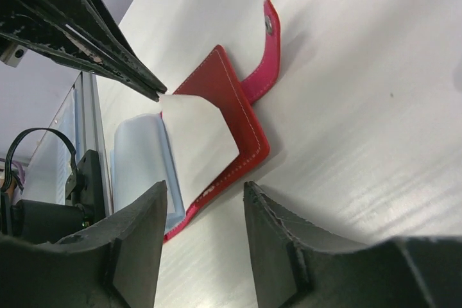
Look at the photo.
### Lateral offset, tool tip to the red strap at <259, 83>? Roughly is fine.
Seen from the wrist camera, the red strap at <259, 83> is offset from the fingertips by 3 cm to the right.

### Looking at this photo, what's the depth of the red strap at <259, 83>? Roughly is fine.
The image puts the red strap at <259, 83> at a depth of 16 cm.

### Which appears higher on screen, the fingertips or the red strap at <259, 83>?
In the photo, the red strap at <259, 83> appears higher than the fingertips.

